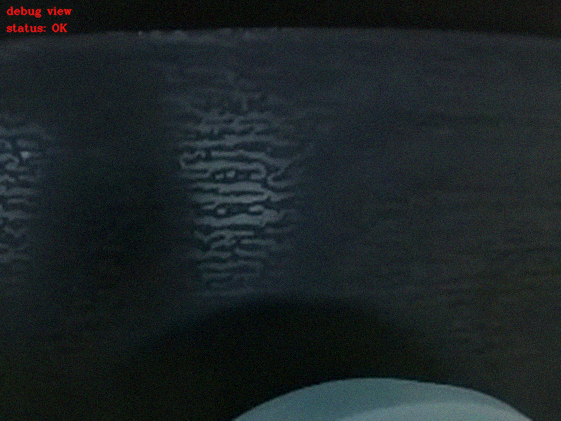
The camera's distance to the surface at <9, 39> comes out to 5.8in.
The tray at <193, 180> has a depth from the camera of 6.5in.
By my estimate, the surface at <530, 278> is 7.8in from the camera.
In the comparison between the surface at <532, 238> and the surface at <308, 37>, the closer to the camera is the surface at <308, 37>.
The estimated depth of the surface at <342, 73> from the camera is 6.8in.
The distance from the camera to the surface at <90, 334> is 6.4in.
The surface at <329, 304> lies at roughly 7.0in from the camera.
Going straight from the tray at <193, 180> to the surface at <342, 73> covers 1.7in.
